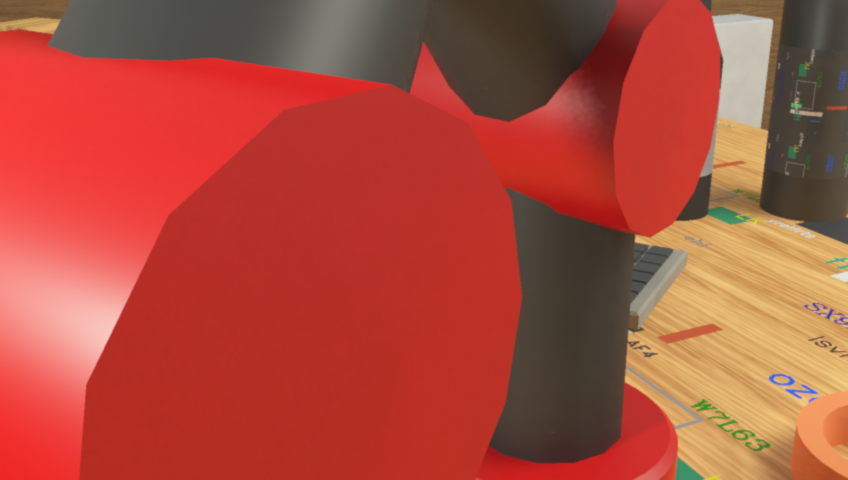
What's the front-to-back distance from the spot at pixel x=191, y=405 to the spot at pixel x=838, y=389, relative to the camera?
16.9 inches
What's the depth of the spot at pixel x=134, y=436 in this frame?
4.5 inches
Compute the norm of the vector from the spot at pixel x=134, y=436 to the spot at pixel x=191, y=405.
0.3 inches
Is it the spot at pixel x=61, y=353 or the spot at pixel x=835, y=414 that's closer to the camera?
The spot at pixel x=61, y=353
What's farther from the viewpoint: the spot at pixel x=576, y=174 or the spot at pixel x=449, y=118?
The spot at pixel x=576, y=174
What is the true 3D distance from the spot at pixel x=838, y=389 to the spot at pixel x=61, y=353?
20.8 inches
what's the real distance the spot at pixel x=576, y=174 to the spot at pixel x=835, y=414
9.3 inches
